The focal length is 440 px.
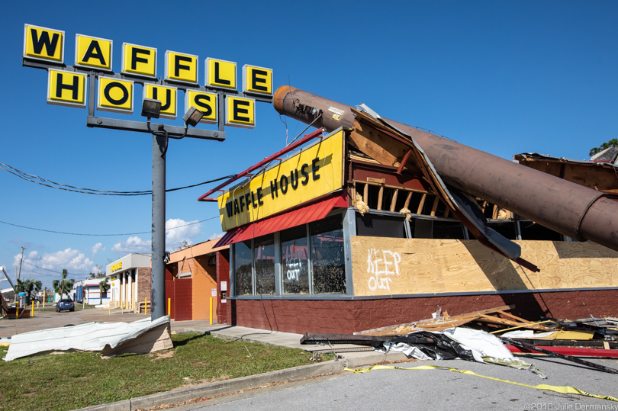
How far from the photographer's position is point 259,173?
13469 millimetres

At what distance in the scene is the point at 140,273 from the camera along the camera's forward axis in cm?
3722

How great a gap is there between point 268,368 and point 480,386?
317cm

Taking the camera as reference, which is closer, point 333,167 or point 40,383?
point 40,383

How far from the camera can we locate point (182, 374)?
22.9ft

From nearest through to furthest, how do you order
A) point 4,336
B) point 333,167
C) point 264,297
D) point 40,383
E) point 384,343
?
point 40,383
point 384,343
point 333,167
point 264,297
point 4,336

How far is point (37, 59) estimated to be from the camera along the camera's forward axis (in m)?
11.3

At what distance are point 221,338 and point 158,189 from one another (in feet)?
14.8

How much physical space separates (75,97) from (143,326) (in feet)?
20.2

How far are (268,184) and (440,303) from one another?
584 centimetres

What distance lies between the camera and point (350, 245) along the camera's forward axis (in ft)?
31.4

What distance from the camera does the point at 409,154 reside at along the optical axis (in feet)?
33.8

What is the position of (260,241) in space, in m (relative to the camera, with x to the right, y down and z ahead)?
(-1.54, 1.14, 13.84)

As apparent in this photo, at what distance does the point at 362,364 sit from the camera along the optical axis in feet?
24.7

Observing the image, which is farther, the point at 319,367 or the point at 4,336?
the point at 4,336

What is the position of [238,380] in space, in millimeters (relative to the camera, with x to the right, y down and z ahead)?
(-1014, 2521, 6258)

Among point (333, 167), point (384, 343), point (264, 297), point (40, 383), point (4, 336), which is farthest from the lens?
point (4, 336)

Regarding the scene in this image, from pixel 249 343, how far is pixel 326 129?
6147mm

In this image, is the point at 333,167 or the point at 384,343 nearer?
the point at 384,343

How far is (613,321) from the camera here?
10.5 metres

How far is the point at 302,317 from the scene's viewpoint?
11164 millimetres

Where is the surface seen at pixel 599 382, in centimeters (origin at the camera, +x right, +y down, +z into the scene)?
(388, 237, 582)

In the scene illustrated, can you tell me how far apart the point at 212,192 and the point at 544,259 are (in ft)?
35.6
